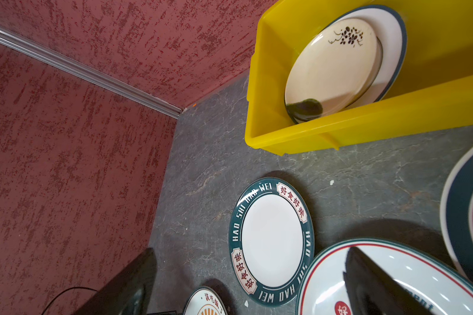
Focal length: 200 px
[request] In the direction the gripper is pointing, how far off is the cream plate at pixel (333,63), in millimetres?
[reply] About 278mm.
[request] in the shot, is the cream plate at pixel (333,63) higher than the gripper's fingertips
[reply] Yes.
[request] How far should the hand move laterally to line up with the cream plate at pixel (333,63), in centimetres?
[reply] 13.3cm to the right.
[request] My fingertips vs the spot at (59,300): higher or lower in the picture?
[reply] Higher.
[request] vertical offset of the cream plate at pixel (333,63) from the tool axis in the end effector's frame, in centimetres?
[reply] 5.9cm up.
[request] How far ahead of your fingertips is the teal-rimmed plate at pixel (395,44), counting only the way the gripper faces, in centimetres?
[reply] About 20.0cm.
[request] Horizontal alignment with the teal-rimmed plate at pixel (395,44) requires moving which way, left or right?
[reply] Right.
